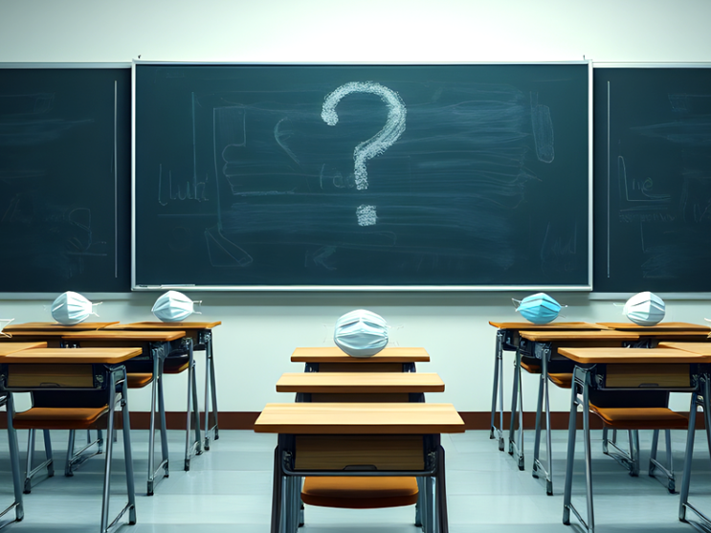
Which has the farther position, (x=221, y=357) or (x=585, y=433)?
(x=221, y=357)

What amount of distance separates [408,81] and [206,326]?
220cm

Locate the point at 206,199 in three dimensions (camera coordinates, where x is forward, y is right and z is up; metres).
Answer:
(4.52, -1.05, 0.47)

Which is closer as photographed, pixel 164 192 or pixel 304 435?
pixel 304 435

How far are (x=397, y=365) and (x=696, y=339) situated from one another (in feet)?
6.43

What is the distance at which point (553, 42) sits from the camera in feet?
15.1

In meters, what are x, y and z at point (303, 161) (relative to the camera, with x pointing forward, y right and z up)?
(4.53, -0.37, 0.74)

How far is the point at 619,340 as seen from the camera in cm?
328

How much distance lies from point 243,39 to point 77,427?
301 centimetres

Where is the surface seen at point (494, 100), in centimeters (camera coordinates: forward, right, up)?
(453, 98, 117)

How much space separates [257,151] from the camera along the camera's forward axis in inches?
178

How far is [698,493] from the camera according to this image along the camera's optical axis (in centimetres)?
309

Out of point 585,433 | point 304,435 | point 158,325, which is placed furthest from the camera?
point 158,325

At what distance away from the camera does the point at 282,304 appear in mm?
4561

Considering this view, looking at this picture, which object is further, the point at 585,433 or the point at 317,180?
the point at 317,180

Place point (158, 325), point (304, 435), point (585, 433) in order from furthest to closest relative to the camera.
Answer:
1. point (158, 325)
2. point (585, 433)
3. point (304, 435)

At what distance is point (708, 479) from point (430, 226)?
7.41 feet

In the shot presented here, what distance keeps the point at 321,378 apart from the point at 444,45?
3.17 m

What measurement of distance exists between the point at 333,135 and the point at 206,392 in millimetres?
1963

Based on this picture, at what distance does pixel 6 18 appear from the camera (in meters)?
4.61

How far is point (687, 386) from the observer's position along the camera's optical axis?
2549 millimetres

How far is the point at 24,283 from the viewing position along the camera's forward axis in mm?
4526

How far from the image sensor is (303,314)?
179 inches
